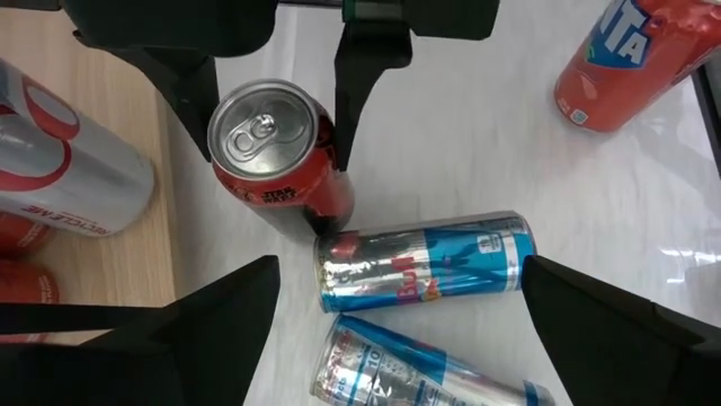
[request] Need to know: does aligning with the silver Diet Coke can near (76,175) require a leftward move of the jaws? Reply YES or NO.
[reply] YES.
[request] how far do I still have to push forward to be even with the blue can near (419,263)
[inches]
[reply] The remaining forward travel before the fingers are even with the blue can near (419,263) is 3.9 in.
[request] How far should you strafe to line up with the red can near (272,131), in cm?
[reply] I need to move sideways to line up with the red can near (272,131), and the move is 5.3 cm to the left.
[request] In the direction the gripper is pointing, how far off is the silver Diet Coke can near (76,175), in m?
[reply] The along-axis distance from the fingertips to the silver Diet Coke can near (76,175) works out to 0.082 m.
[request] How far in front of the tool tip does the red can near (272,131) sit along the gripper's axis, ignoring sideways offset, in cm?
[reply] Along the gripper's pointing direction, the red can near (272,131) lies ahead of the fingertips by 7.4 cm.
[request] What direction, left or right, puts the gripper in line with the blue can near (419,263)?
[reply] Aligning the TCP with the blue can near (419,263) requires a shift to the right.
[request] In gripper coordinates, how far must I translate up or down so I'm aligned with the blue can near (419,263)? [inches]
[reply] The up/down move of the end effector in its own frame that lines it up with the blue can near (419,263) is 2.0 in down.
